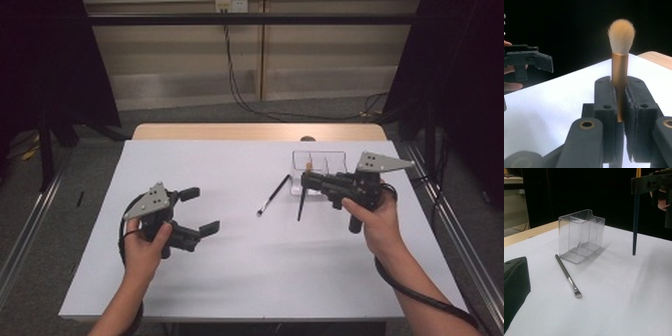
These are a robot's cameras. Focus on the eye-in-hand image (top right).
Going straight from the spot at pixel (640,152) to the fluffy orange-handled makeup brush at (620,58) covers 4.2 centimeters.
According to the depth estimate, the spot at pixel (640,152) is 7.9 centimeters from the camera.
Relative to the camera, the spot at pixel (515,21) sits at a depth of 119.2 centimeters.
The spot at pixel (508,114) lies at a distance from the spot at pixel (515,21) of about 88.1 centimeters.
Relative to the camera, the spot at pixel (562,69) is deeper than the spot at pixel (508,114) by 97.2 centimeters.
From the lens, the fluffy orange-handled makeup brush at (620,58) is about 9.0 centimeters away.
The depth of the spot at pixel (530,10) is 121.0 centimeters.
